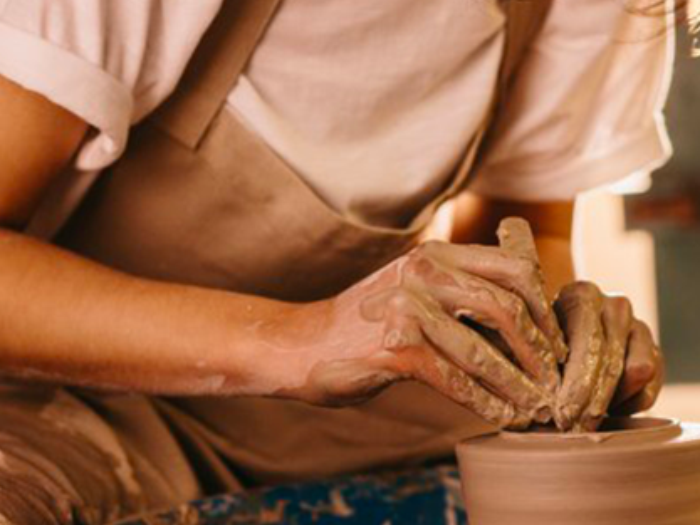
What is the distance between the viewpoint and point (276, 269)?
136cm

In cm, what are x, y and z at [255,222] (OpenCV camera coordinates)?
(-8, -3, 133)

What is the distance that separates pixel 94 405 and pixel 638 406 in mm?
456

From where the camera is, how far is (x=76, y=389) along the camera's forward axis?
133 centimetres

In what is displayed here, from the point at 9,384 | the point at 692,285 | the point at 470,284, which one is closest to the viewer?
the point at 470,284

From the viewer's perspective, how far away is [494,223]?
165 cm

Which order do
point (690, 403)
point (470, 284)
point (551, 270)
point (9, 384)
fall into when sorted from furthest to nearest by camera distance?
1. point (690, 403)
2. point (551, 270)
3. point (9, 384)
4. point (470, 284)

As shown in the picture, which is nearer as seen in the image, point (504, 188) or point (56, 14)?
point (56, 14)

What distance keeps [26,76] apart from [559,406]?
0.44m

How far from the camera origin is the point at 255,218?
1326mm

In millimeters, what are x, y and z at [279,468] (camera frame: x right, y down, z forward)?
(-64, 186, 1435)

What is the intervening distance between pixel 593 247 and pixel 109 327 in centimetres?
359

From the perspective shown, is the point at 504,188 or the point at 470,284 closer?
the point at 470,284

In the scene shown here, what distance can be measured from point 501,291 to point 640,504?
171 mm

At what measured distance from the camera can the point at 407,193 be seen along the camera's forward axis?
1391 mm

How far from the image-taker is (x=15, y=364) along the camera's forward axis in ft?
3.88

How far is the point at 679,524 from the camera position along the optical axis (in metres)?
1.06

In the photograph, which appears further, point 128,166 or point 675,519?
point 128,166

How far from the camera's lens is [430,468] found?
4.73 feet

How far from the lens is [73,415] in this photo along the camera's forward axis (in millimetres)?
1275

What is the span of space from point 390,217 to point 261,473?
260 mm

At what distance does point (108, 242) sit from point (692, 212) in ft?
5.86

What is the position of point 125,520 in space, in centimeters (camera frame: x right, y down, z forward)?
(-16, 19, 115)
